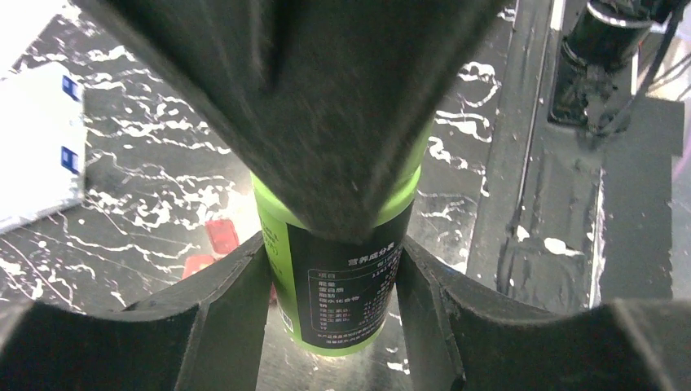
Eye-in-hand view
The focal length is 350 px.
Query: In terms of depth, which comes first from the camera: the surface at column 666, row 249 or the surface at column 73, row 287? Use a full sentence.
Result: For the surface at column 666, row 249 versus the surface at column 73, row 287, closer to the camera is the surface at column 666, row 249.
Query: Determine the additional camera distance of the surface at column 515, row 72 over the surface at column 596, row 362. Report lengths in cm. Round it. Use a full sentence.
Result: The range offset of the surface at column 515, row 72 beyond the surface at column 596, row 362 is 35cm.
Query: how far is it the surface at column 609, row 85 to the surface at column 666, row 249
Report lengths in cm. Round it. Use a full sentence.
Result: A straight line from the surface at column 609, row 85 to the surface at column 666, row 249 would be 17cm long.
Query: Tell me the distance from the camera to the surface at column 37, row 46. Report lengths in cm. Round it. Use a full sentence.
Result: Seen from the camera, the surface at column 37, row 46 lies at a depth of 55cm.
